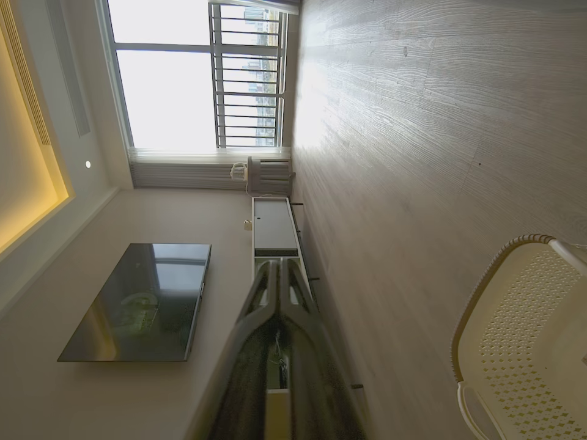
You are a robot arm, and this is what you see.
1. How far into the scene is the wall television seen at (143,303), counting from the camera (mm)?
2140 mm.
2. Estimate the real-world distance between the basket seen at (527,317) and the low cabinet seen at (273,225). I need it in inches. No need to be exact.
80 in.
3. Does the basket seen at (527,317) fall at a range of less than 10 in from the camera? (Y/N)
N.
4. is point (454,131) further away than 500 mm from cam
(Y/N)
Y.
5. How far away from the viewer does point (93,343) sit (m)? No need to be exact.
1.84 m.
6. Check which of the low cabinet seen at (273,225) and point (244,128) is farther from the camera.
Point (244,128).
